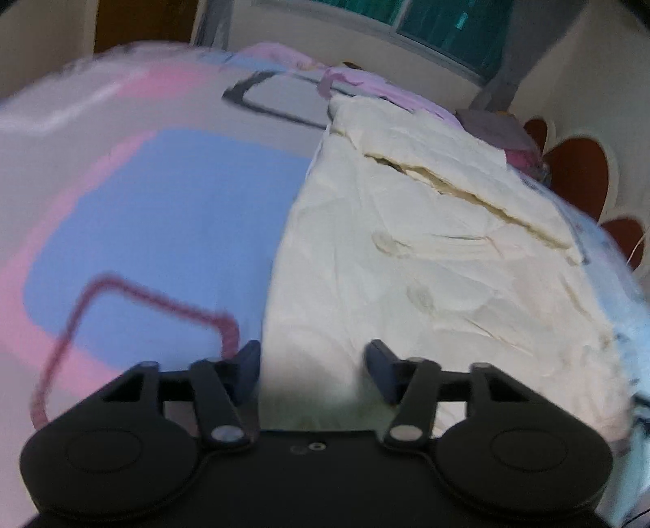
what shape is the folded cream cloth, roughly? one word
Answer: rectangular
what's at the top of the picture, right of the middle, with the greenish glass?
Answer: a window
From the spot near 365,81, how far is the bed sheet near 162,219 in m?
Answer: 0.776 m.
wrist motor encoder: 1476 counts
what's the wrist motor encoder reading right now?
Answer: 1476 counts
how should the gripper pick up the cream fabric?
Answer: pinch an edge and lift gently
